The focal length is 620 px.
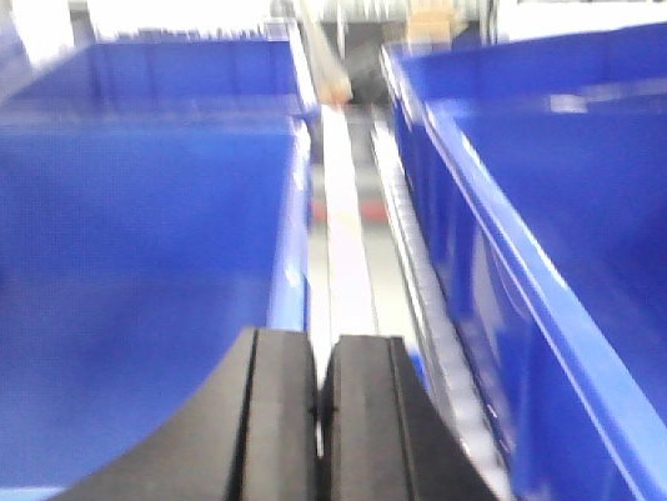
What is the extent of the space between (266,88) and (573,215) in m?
0.60

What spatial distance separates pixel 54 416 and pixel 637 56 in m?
0.86

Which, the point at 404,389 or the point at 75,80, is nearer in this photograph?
the point at 404,389

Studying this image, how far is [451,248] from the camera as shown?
519mm

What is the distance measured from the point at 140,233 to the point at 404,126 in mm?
349

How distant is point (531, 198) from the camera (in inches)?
24.49

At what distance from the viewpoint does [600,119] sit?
0.58 m

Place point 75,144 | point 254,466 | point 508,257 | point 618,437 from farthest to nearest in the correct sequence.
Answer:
point 75,144, point 508,257, point 618,437, point 254,466

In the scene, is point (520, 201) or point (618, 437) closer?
point (618, 437)

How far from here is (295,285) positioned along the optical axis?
0.32 m

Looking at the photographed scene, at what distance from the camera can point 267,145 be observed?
54.8 centimetres

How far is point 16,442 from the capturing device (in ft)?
1.40

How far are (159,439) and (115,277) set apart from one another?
1.826 feet

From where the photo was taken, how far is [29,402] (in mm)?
460

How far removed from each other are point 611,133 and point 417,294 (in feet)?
0.77

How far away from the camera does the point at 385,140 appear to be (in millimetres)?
979

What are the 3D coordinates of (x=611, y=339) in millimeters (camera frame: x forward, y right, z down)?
(544, 237, 76)

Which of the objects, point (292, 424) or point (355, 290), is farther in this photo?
point (355, 290)

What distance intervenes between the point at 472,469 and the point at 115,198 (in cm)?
53.3

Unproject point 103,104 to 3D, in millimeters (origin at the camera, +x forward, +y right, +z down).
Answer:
(1039, -394, -250)

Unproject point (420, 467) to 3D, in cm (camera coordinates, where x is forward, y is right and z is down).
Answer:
(8.3, 1.1, 2.9)

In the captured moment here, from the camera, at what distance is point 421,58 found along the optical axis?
844mm

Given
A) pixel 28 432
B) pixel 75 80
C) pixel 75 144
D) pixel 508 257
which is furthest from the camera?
pixel 75 80
